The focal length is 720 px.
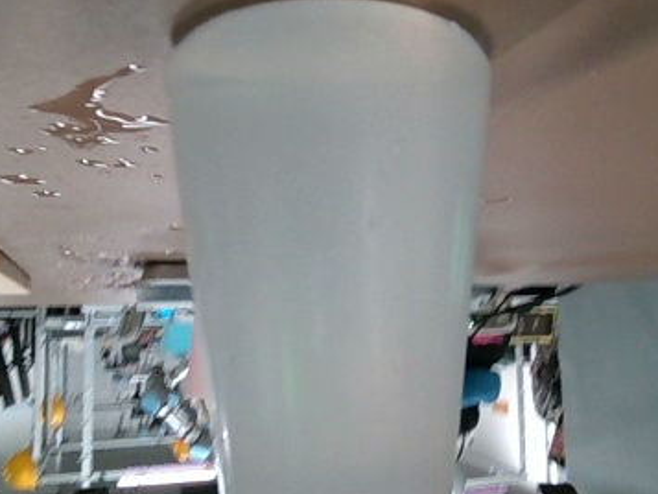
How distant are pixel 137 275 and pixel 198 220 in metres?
0.657

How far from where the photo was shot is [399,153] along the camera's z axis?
0.454 ft

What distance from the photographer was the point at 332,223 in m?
0.138

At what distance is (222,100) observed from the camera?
0.138 m

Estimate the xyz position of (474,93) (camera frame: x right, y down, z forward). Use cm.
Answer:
(3.1, -3.3, 14.9)

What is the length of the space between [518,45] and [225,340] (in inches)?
3.54

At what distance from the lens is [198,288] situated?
0.159m

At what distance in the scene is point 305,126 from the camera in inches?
5.30

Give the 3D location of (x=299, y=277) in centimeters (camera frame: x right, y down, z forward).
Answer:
(-0.6, 0.6, 14.0)

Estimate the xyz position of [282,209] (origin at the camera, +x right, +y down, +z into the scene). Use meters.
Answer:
(-0.009, -0.007, 0.139)

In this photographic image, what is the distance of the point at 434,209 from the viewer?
14.5cm

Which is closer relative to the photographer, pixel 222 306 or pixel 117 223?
pixel 222 306

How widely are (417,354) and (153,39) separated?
0.086 meters

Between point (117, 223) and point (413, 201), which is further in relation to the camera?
point (117, 223)

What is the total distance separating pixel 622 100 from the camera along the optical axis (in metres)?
0.194

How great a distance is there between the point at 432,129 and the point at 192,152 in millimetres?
49

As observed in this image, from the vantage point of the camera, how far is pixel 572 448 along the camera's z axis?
7.204ft

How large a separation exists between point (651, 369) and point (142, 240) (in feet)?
5.605

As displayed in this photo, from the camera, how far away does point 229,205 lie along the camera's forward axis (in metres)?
0.143

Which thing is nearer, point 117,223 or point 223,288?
point 223,288
